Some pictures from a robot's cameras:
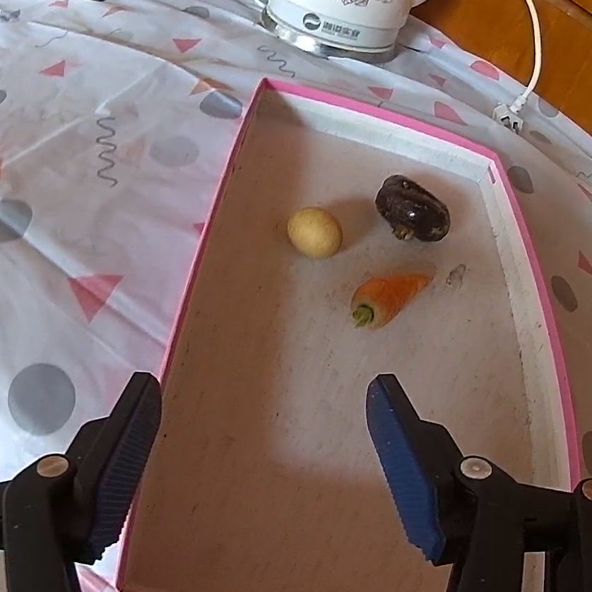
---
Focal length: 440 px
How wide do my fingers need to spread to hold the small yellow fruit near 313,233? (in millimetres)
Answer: 27 millimeters
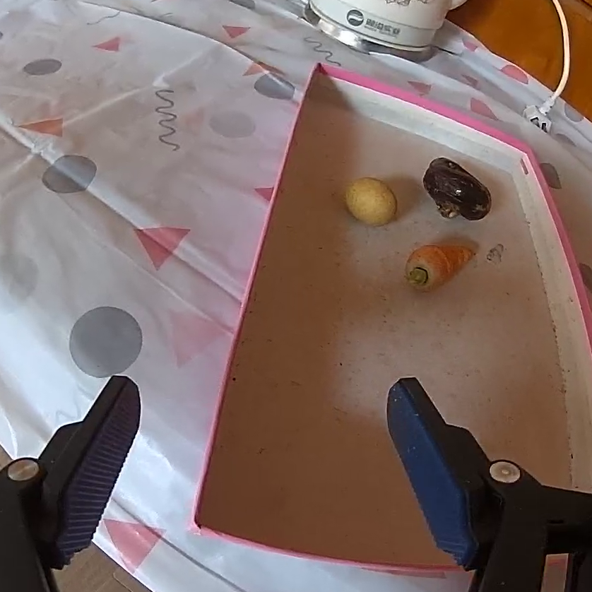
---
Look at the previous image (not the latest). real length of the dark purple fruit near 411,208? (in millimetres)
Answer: 45 millimeters
